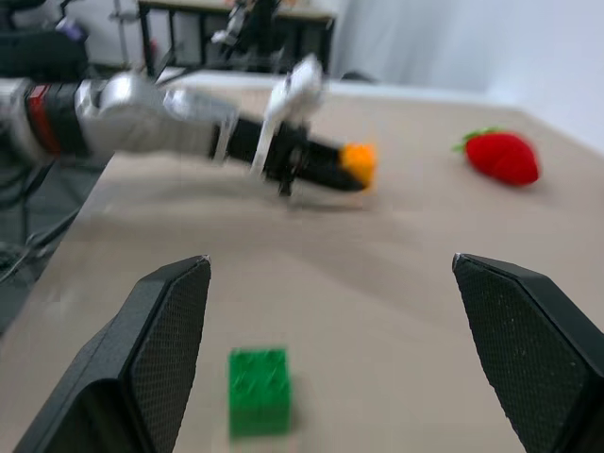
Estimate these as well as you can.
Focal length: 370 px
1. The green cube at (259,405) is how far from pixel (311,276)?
14 cm.
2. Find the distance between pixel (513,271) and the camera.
8 cm.
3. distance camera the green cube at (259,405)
18 cm.
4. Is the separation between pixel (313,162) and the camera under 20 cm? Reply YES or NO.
NO.
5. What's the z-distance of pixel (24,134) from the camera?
31 cm.
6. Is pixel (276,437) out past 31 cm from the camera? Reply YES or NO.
NO.
